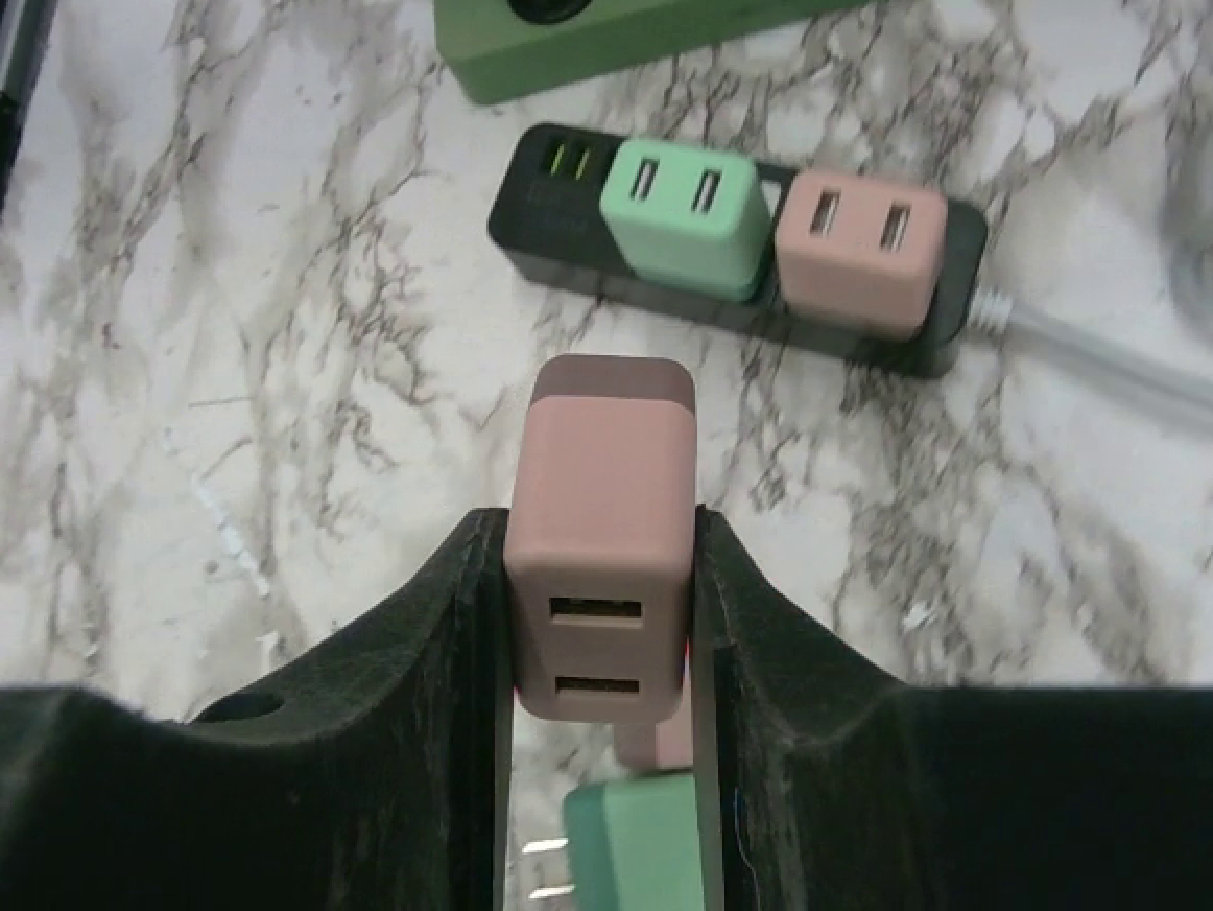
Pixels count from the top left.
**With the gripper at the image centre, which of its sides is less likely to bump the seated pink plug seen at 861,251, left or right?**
left

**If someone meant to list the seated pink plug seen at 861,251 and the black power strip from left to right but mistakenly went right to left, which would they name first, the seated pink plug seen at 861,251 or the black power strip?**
the seated pink plug

